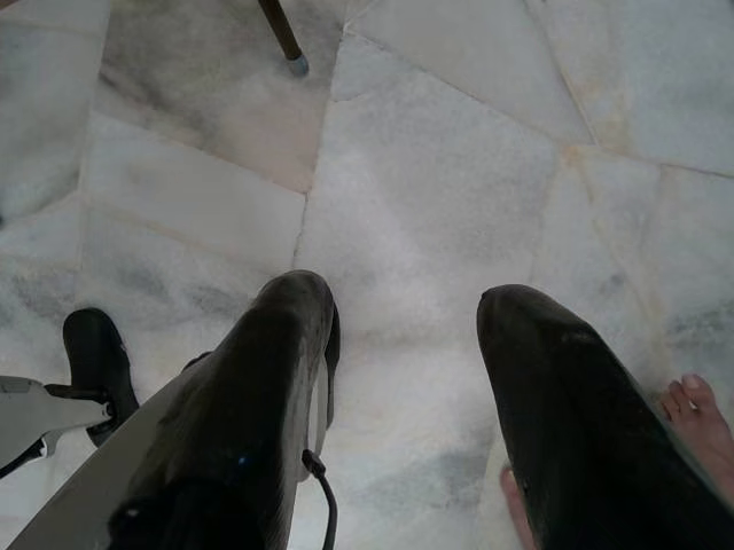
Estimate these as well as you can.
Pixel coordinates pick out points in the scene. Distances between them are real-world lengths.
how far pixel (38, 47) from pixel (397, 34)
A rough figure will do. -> About 48 cm.
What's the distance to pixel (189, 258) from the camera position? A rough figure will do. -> About 63 cm.
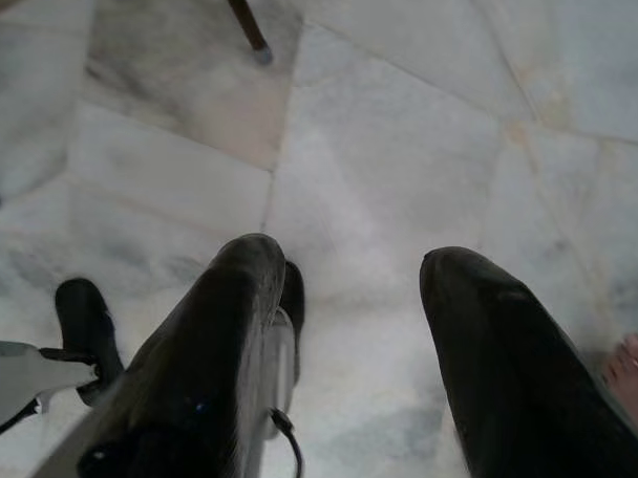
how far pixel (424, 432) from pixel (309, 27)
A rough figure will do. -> About 64 cm.
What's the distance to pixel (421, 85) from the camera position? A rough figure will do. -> About 62 cm.
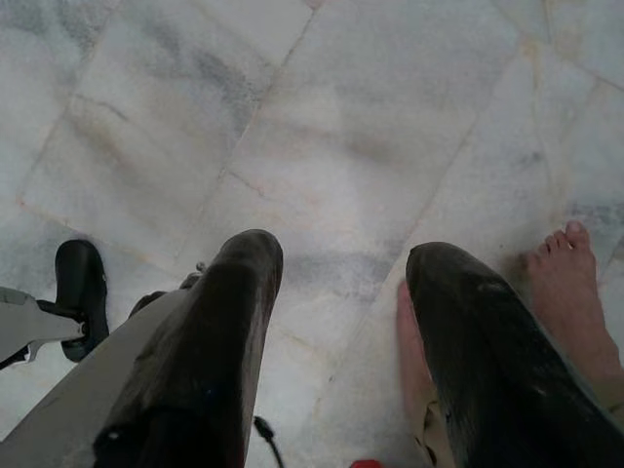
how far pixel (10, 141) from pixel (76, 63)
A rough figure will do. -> About 17 cm.
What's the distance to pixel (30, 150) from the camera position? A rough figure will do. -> About 63 cm.
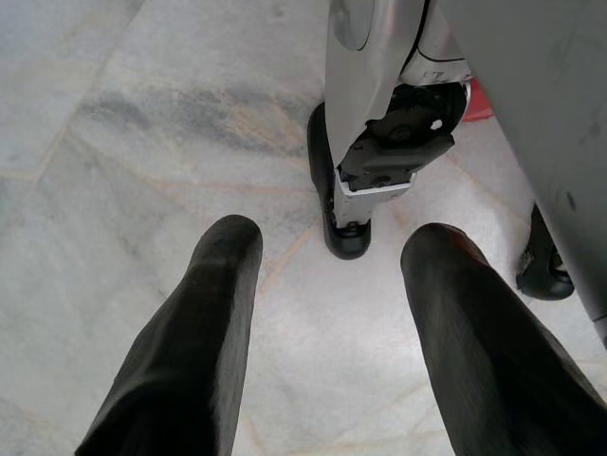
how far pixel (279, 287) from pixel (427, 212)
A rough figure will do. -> About 23 cm.
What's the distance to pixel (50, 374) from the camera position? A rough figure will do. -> About 55 cm.
